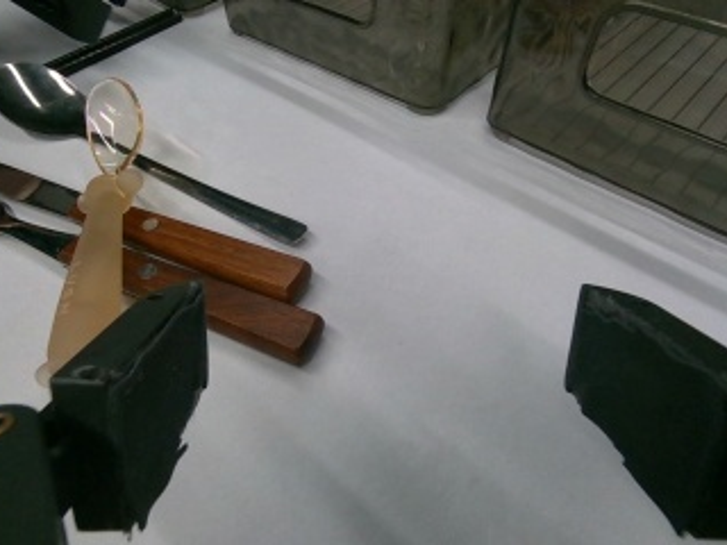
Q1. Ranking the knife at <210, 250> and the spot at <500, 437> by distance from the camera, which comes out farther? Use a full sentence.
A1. For the knife at <210, 250> versus the spot at <500, 437>, the deeper object is the knife at <210, 250>.

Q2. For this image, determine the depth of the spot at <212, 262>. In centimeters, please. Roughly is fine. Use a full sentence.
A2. The spot at <212, 262> appears at a camera distance of 16 centimeters.

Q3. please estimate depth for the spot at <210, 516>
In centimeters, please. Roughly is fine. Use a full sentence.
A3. The camera is separated from the spot at <210, 516> by 12 centimeters.

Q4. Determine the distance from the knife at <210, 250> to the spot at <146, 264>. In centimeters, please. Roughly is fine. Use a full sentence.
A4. The direct distance between the knife at <210, 250> and the spot at <146, 264> works out to 2 centimeters.

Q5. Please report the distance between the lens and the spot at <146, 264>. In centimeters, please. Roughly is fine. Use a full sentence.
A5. Looking through the camera, the spot at <146, 264> is about 16 centimeters away.

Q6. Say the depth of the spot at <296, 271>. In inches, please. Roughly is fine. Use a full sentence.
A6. The spot at <296, 271> has a depth from the camera of 6 inches.

